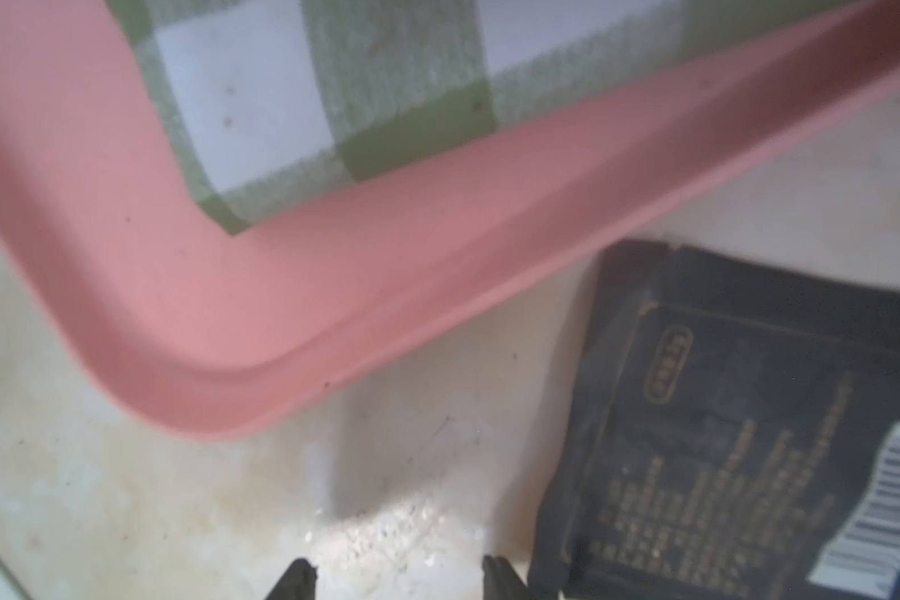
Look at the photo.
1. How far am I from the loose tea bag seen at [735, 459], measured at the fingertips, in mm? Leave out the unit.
75
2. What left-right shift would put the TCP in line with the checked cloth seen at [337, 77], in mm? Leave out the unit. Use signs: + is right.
-10
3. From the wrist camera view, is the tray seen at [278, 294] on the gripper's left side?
yep
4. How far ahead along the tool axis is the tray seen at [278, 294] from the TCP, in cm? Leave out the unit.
1.8
